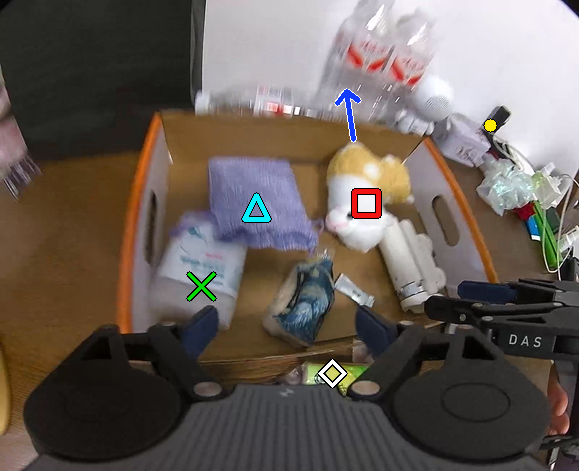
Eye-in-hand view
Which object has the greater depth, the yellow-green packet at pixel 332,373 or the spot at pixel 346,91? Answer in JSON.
{"answer": "spot at pixel 346,91"}
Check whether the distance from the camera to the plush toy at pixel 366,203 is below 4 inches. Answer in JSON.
{"answer": false}
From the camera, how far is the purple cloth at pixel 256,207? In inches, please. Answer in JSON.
{"answer_in": 8.6}
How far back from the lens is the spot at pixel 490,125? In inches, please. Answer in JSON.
{"answer_in": 16.2}
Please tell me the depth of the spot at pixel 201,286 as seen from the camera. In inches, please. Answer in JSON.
{"answer_in": 7.2}
